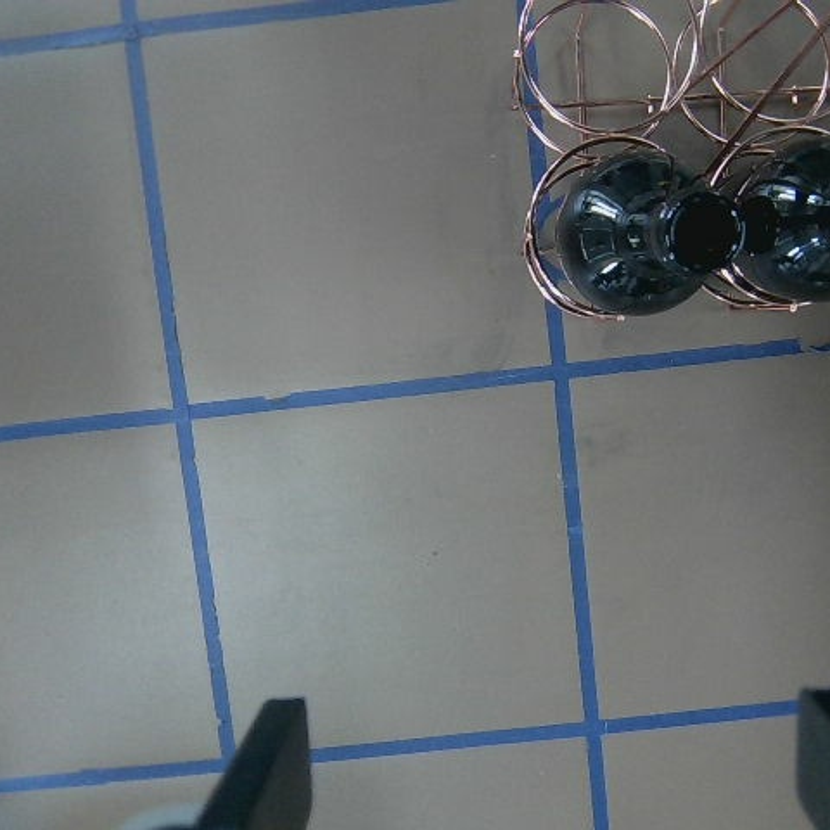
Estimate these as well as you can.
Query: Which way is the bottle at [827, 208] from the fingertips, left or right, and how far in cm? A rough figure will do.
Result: Right: 12 cm
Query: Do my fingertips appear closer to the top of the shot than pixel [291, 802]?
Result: Yes
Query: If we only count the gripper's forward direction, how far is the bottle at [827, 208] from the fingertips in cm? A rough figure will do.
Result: 17 cm
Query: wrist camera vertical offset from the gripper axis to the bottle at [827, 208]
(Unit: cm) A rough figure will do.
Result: Up: 12 cm
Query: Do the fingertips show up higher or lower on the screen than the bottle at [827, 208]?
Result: Lower
